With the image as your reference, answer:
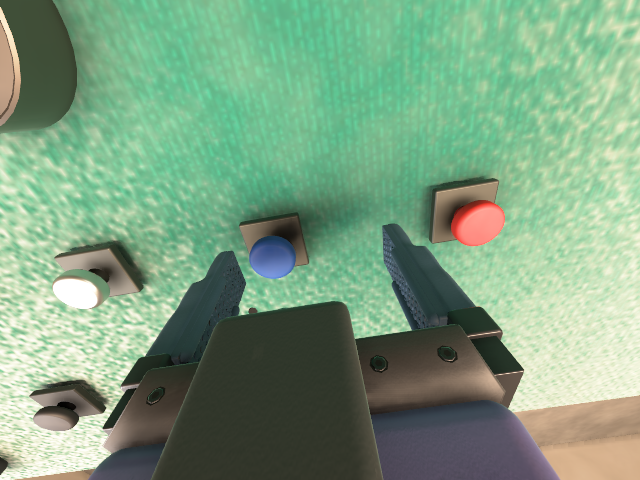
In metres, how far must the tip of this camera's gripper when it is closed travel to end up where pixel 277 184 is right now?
0.071

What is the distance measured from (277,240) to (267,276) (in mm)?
33

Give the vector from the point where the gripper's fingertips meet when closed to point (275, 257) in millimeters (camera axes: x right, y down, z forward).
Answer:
(-28, 3, 25)

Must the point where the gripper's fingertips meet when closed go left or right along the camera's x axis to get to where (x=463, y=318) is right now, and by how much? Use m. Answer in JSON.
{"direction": "right", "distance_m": 0.054}

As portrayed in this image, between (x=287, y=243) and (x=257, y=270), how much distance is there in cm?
3.2

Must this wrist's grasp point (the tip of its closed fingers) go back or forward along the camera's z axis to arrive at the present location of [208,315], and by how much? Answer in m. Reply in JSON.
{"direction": "back", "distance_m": 0.051}

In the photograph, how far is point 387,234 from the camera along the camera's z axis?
13.9 cm

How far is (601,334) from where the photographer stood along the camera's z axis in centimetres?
31.0

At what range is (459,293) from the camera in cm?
9.1

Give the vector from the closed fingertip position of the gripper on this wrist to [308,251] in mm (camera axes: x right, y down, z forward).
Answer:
(-5, 1, 68)

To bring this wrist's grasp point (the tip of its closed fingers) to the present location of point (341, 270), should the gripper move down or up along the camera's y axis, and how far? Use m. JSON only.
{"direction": "down", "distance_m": 0.020}

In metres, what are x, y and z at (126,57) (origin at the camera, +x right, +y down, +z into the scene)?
(-0.121, -0.114, 0.150)

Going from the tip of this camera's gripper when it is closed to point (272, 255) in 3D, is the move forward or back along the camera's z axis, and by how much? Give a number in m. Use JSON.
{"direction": "forward", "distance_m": 0.024}

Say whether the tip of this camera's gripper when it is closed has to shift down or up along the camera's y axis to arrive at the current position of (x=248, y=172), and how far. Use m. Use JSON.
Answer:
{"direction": "up", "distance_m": 0.063}

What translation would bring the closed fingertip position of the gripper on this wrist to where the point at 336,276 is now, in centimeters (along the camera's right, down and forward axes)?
(2.3, 2.7, 8.5)

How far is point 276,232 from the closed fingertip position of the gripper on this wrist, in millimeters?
53

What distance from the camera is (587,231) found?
230 millimetres

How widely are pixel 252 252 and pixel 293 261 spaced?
0.032m

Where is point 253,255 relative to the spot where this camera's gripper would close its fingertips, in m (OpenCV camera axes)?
(-0.044, 0.001, 0.023)

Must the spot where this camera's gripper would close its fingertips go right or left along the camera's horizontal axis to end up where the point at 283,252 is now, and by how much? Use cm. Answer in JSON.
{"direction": "left", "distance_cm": 2.1}
